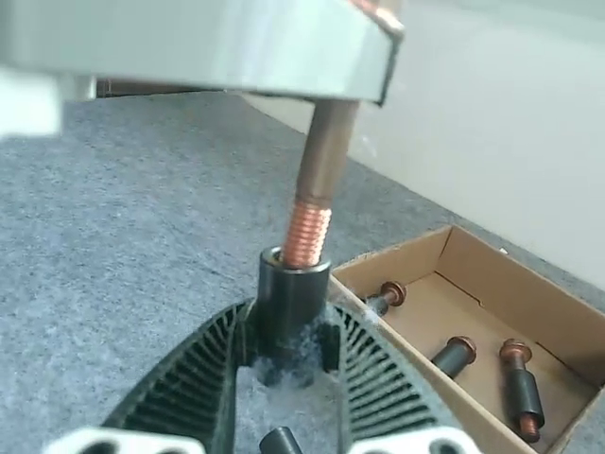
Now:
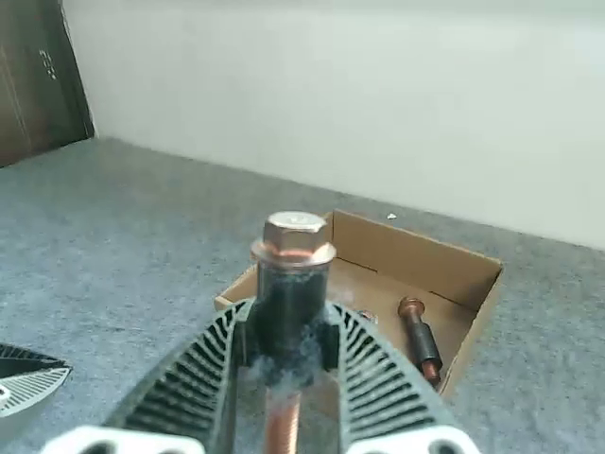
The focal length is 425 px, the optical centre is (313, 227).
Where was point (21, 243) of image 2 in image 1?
[142, 165]
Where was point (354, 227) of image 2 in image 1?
[471, 249]
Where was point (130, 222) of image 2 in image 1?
[242, 177]
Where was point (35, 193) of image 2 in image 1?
[162, 125]
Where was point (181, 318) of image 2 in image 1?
hidden
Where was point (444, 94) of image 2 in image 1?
out of view
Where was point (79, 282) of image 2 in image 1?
[187, 217]
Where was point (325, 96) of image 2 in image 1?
[471, 107]
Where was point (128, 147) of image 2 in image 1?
[251, 108]
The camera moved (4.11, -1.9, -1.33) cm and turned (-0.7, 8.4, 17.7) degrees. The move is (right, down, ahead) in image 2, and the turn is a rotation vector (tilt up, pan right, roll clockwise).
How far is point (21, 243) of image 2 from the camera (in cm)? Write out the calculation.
Match in image 1: (142, 165)
Lens distortion: small
With the camera's turn undone = (142, 165) rotated by (0.7, -8.4, -17.7) degrees = (52, 224)
Shift in x = 52 - 21 = 31 px
Pixels from centre = 52 - 313 = -261 px
Depth = (focal length × move right - pixels from centre × move ahead) / shift = (425 × 4.11 - (-261) × (-1.33)) / 31 = (1746.75 - 347.13) / 31 = 1399.62 / 31 = 45.1 cm
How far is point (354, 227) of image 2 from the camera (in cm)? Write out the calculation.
Match in image 1: (471, 249)
Lens distortion: small
With the camera's turn undone = (471, 249) rotated by (0.7, -8.4, -17.7) degrees = (403, 205)
Shift in x = 403 - 354 = 49 px
Pixels from centre = 403 - 313 = 90 px
Depth = (focal length × move right - pixels from centre × move ahead) / shift = (425 × 4.11 - 90 × (-1.33)) / 49 = (1746.75 - (-119.7)) / 49 = 1866.45 / 49 = 38.1 cm
